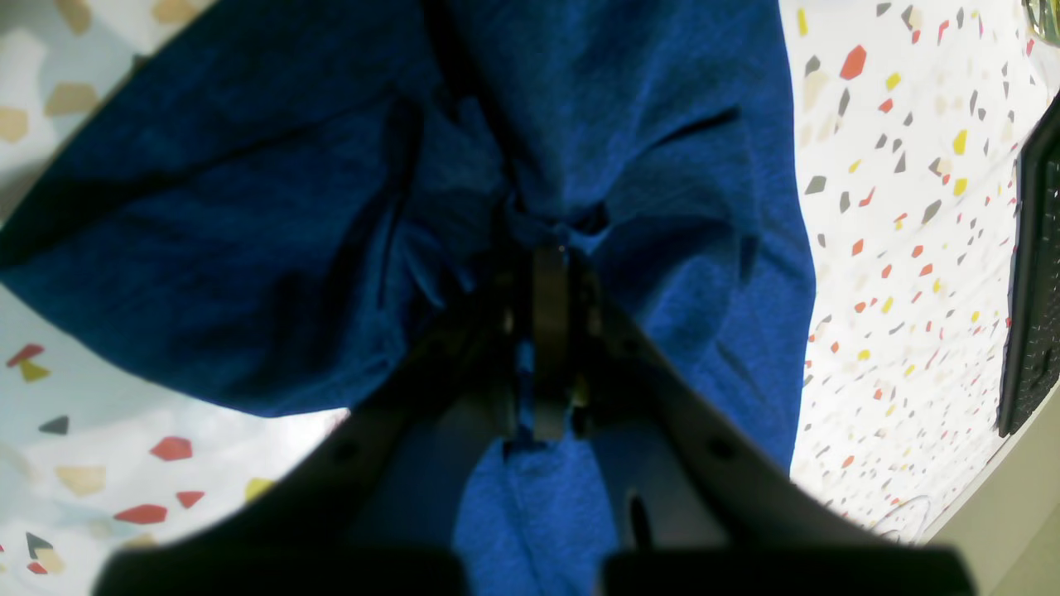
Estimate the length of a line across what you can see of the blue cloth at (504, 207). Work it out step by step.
Physical span ≈ 23.6 cm
Endpoints: (56, 161), (806, 238)
Span in pixels = √((806 - 56)² + (238 - 161)²) = 754 px
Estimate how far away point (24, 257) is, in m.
0.094
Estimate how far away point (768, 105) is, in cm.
14.7
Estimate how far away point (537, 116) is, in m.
0.112
